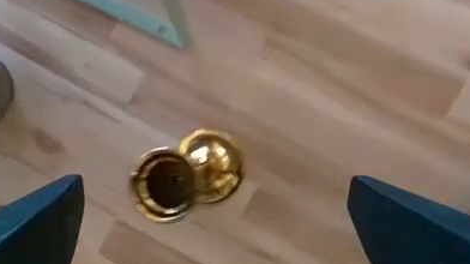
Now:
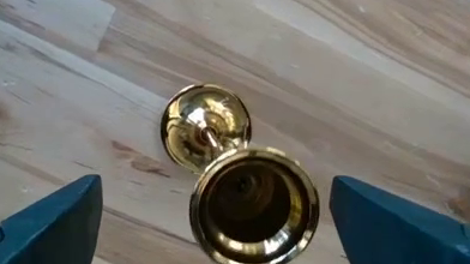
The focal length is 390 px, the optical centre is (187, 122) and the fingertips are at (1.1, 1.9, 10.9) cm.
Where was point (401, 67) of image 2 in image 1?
[376, 124]
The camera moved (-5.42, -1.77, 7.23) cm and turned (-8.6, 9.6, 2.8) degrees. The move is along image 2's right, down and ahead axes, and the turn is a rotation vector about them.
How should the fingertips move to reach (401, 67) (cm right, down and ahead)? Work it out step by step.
Match in image 1: (376, 124)
Lens distortion: small
Without the rotation = (376, 124) rotated by (8.6, -9.6, -2.8) degrees = (301, 59)
Shift in x = 301 - 401 = -100 px
Pixels from centre = 301 - 187 = 114 px
Depth = (focal length * move right - pixels from centre * move ahead) / shift = (390 * (-5.42) - 114 * 7.23) / (-100) = (-2113.8 - 824.22) / (-100) = -2938.02 / (-100) = 29.4 cm
Right of the camera = (x - centre x) * depth / focal length = (401 - 187) * 29.4 / 390 = 16.1 cm
Down from the camera = (y - centre y) * depth / focal length = (67 - 122) * 29.4 / 390 = -4.1 cm
Offset = (right, down, depth) - fingertips = (16.1, -4.1, 29.4) - (1.1, 1.9, 10.9) = (15.0, -6.0, 18.5) cm
Between the fingers? no
